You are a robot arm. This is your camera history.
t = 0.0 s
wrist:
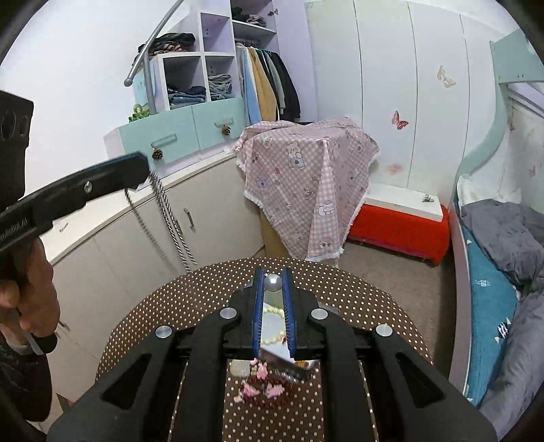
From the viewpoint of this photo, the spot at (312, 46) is 43.8 inches away.
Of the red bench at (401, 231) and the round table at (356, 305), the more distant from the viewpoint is the red bench.
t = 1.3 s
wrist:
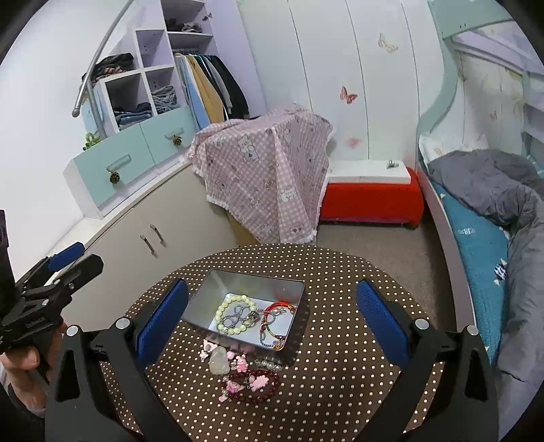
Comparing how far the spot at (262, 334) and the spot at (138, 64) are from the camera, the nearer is the spot at (262, 334).
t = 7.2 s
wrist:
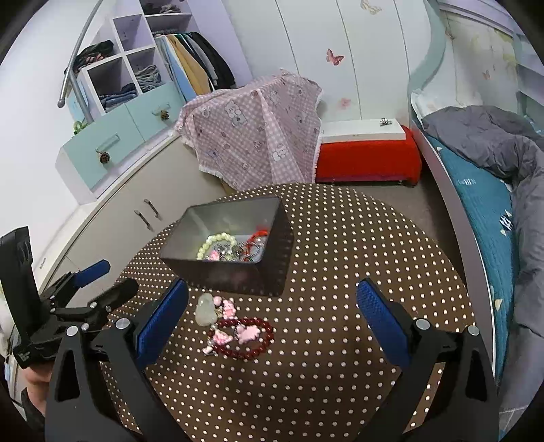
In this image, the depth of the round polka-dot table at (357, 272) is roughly 8.3 inches.
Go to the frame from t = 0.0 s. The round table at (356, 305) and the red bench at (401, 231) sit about 43.1 inches from each other.
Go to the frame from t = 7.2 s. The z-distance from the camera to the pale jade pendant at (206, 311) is 8.9 inches.
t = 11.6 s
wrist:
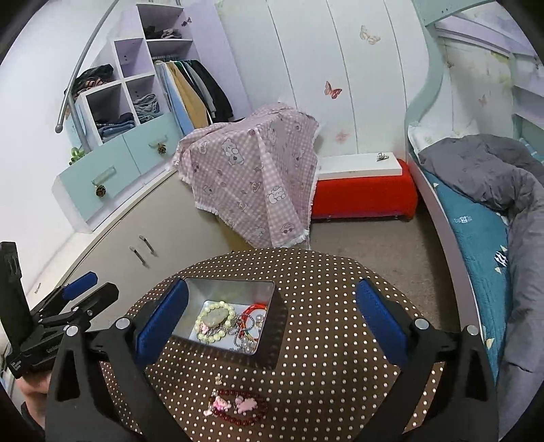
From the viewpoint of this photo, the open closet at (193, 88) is 41.1 inches away.
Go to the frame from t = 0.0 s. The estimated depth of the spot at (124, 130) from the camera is 24.6 inches.
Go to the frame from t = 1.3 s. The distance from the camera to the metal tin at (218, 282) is 12.3 inches.
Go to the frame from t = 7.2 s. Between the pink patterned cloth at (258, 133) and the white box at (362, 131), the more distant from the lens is the white box.
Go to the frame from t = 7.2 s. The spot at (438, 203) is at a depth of 40.4 inches.
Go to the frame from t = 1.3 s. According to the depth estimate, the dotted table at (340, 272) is 12.5 inches from the camera.
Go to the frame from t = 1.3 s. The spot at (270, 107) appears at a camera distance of 56.3 inches.
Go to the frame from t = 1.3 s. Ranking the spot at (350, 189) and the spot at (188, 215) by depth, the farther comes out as the spot at (350, 189).
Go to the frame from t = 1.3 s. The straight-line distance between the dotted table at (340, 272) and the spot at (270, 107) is 57.6 inches.
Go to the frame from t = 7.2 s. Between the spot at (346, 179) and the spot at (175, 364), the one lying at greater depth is the spot at (346, 179).
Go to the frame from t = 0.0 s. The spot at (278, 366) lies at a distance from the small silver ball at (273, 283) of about 7.9 inches.
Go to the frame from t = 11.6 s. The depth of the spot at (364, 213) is 51.2 inches.
